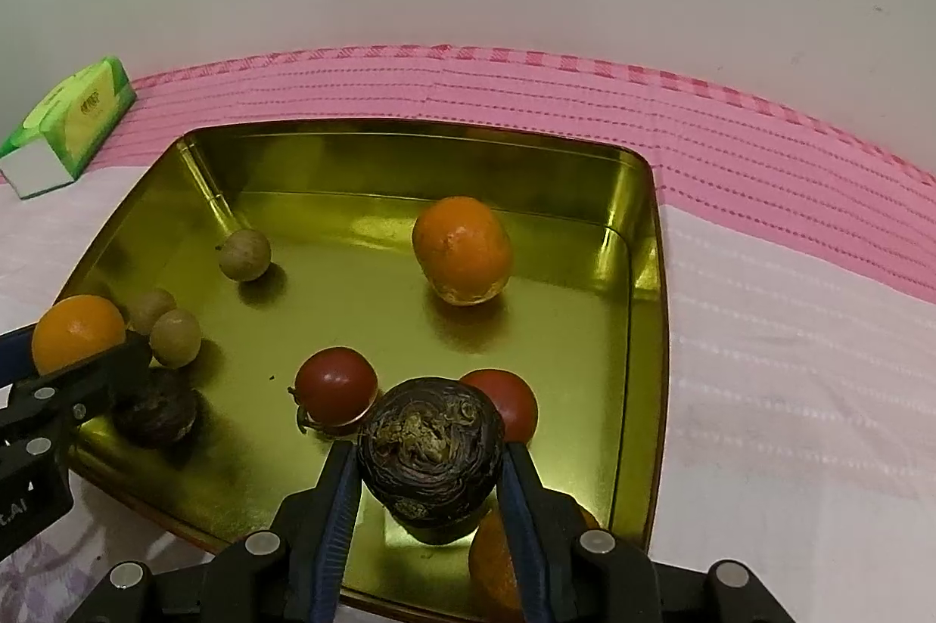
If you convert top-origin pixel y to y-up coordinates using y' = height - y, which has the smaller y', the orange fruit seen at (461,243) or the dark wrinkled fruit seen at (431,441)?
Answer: the dark wrinkled fruit
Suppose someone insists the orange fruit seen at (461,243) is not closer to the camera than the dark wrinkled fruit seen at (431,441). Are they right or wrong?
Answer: right
